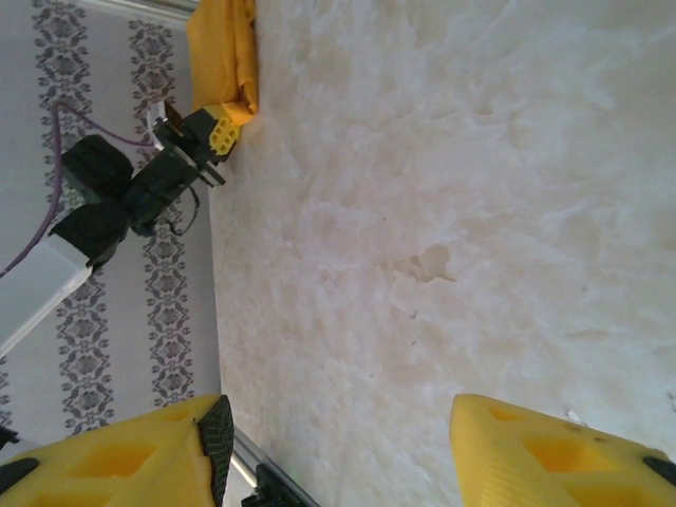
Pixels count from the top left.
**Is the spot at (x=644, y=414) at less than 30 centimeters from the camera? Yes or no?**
yes

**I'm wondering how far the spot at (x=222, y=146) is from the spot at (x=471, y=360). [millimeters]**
Looks like 428 millimeters.

